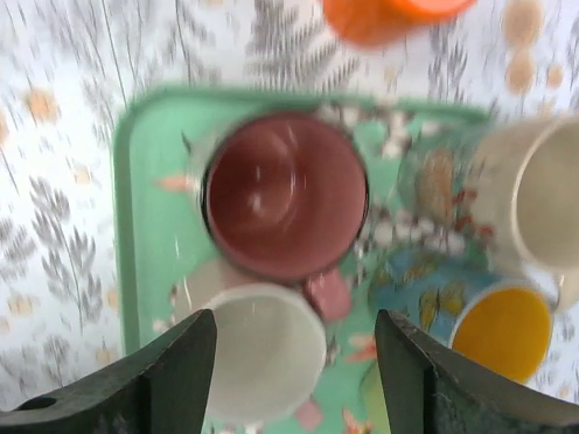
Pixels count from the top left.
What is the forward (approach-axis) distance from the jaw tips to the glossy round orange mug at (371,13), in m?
About 0.218 meters

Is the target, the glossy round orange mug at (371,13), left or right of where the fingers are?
Right

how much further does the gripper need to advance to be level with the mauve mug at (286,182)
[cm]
About 18.2 centimeters

